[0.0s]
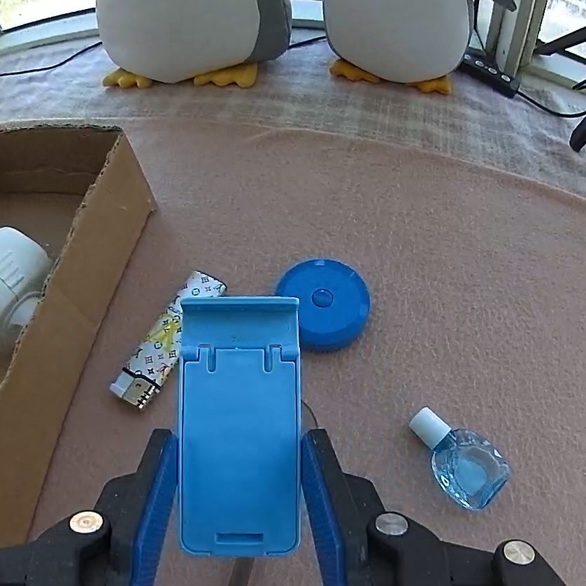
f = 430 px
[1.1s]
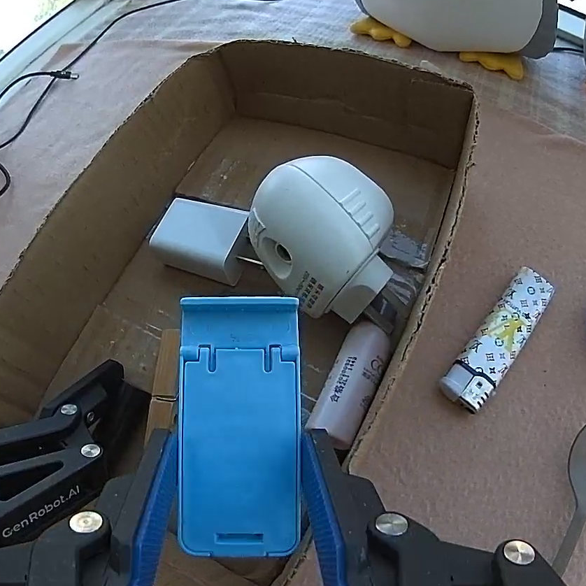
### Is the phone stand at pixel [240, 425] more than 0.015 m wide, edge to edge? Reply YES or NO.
YES

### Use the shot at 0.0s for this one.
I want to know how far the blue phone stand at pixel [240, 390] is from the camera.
roughly 0.122 m

